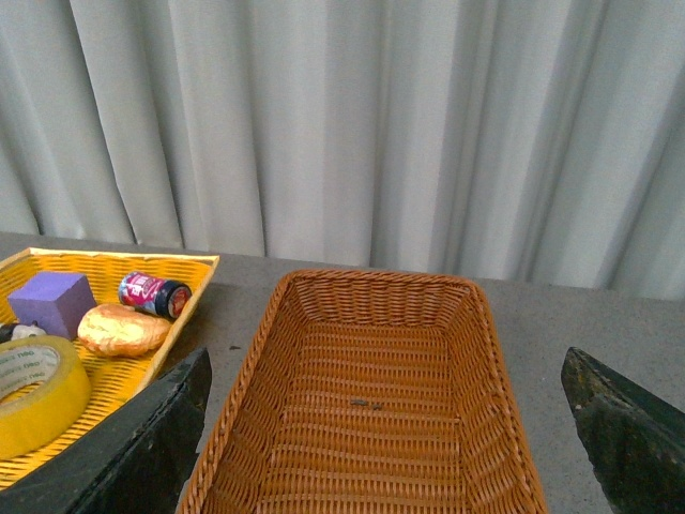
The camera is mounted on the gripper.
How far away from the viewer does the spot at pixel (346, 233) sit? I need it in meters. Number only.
0.664

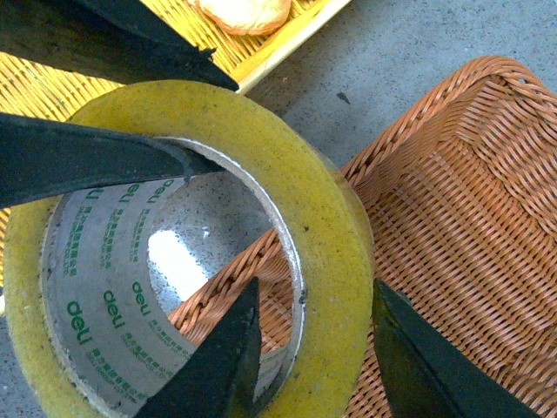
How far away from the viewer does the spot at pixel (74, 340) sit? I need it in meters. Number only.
0.102

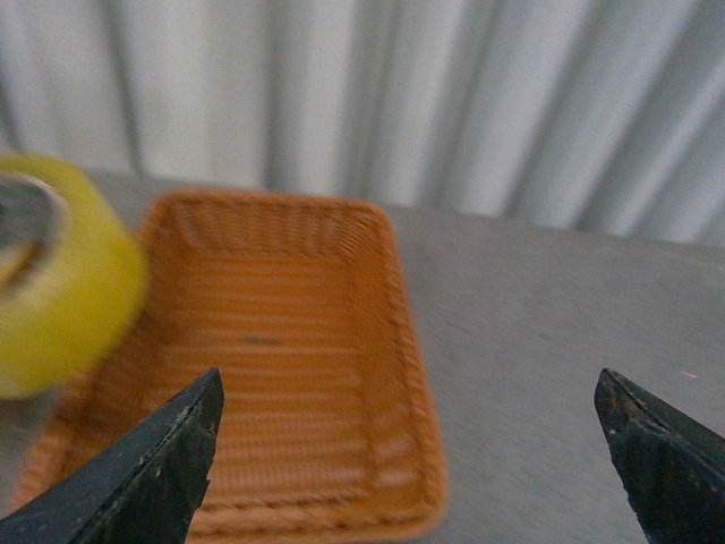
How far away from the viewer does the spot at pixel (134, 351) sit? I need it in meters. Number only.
0.363

